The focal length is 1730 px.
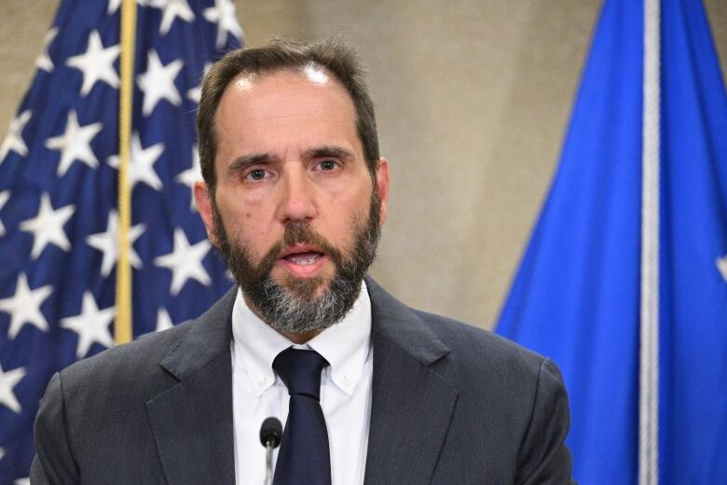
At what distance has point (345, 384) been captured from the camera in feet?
11.3

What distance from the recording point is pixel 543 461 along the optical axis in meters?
3.42

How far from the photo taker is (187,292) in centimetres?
516

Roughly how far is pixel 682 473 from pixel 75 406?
6.32ft

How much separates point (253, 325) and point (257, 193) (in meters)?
0.32

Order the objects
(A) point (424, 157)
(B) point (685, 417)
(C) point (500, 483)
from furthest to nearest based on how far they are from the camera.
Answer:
(A) point (424, 157) → (B) point (685, 417) → (C) point (500, 483)

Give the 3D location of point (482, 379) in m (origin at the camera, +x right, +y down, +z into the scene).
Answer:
(0.24, 0.28, 3.52)

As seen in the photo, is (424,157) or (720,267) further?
(424,157)

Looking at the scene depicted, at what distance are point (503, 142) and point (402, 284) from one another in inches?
23.9

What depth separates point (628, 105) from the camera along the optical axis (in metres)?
5.08

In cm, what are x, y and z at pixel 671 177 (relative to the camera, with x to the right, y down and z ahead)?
(88, -19, 498)

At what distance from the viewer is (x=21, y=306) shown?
4980mm

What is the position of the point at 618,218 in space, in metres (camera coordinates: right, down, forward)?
(0.74, -0.07, 5.02)

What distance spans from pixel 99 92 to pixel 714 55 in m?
1.83

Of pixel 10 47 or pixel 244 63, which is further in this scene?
pixel 10 47

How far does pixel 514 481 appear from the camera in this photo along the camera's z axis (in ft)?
11.0

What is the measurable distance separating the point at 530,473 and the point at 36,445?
39.7 inches

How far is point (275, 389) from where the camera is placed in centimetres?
343

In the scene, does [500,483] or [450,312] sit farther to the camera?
[450,312]

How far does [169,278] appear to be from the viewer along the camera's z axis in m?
5.17

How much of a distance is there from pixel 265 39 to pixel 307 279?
2.92 m

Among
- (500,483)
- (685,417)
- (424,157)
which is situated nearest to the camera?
(500,483)

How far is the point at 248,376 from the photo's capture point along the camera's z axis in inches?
138
